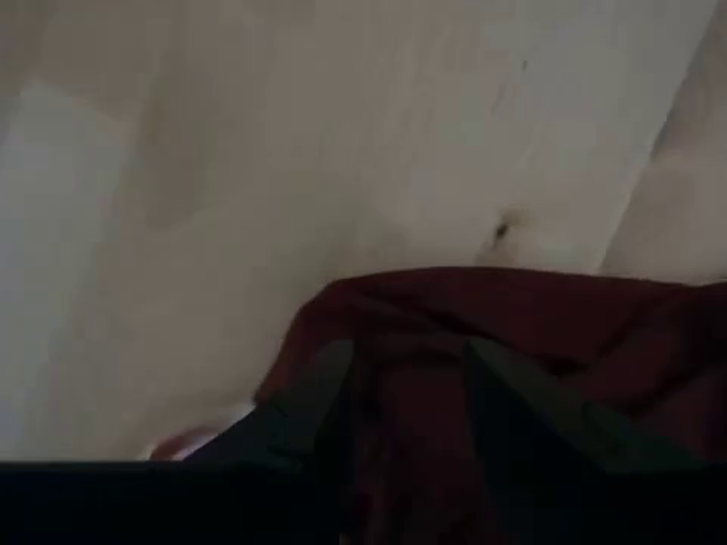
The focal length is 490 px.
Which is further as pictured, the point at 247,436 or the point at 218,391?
the point at 218,391

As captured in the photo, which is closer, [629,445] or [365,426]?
[629,445]

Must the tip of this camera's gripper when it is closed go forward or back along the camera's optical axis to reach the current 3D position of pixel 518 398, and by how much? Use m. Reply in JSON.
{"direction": "back", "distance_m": 0.033}

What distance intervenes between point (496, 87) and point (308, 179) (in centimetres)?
7.7

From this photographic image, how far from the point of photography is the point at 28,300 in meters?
0.185

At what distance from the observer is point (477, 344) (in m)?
0.103

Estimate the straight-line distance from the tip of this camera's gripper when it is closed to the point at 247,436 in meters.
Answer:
0.053

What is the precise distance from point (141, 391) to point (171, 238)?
60mm

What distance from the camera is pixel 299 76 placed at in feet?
0.590

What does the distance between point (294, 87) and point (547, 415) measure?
0.150 m

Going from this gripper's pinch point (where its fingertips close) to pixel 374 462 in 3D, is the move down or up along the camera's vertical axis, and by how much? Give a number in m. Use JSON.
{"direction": "down", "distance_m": 0.047}

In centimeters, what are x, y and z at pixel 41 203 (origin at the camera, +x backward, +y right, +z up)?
(-18.3, -12.0, 2.6)

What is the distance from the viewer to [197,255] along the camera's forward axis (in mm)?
184

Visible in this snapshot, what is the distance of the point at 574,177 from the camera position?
181 mm

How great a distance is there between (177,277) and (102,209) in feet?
0.124

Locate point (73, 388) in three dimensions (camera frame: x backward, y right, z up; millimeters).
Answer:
(-187, -111, -44)

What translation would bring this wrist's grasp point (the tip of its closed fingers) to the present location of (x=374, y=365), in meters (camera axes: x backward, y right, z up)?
(-0.067, -0.007, -0.013)

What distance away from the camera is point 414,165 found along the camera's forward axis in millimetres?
181

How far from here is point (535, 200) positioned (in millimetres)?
181

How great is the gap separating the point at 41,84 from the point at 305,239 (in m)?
0.113

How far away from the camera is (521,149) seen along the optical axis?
0.591 feet

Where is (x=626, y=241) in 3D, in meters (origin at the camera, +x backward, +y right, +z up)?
(-0.182, 0.098, 0.012)

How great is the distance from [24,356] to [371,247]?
0.455 feet

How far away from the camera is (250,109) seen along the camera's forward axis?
0.181 meters
